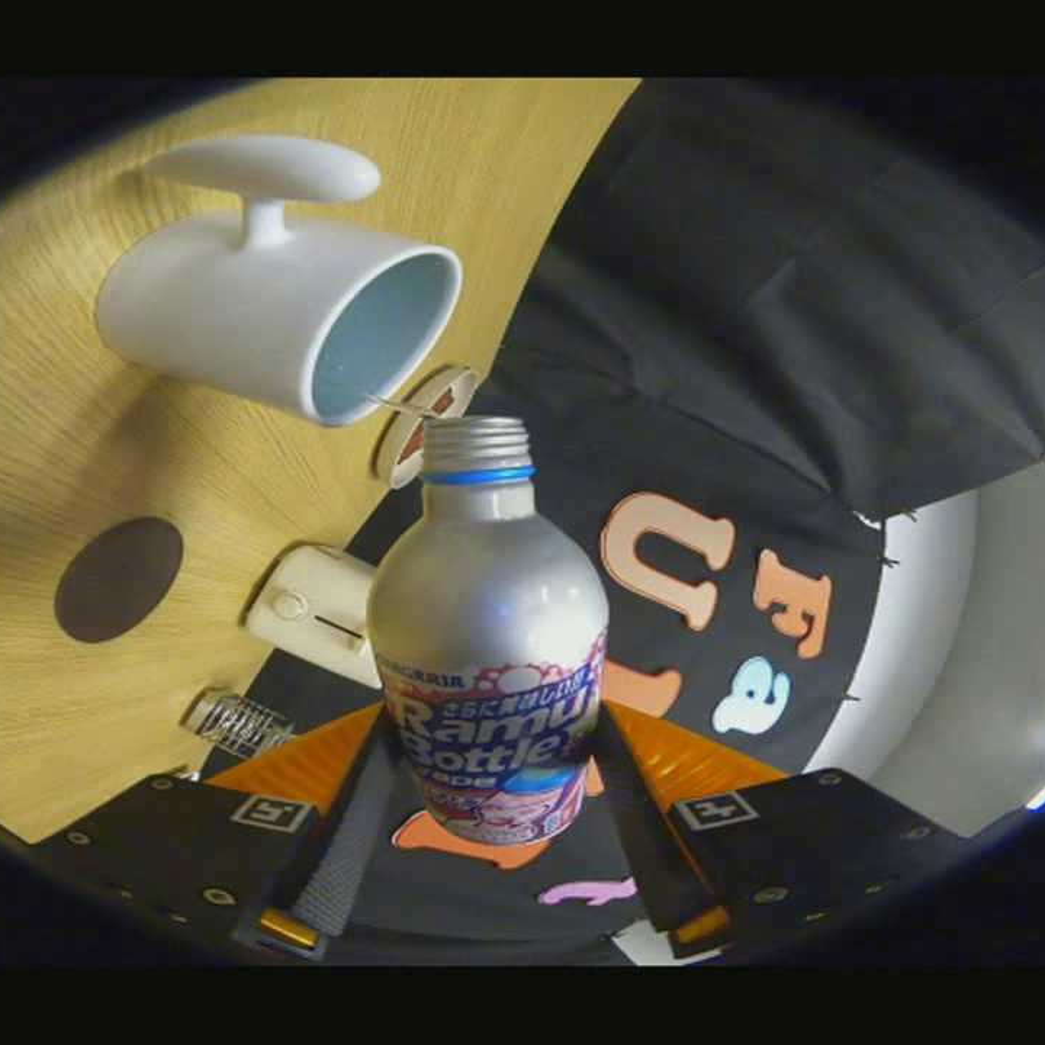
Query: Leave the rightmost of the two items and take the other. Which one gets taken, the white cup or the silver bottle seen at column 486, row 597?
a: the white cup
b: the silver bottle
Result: a: the white cup
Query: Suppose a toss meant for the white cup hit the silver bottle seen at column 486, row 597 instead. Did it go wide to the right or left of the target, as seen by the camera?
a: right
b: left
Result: a: right
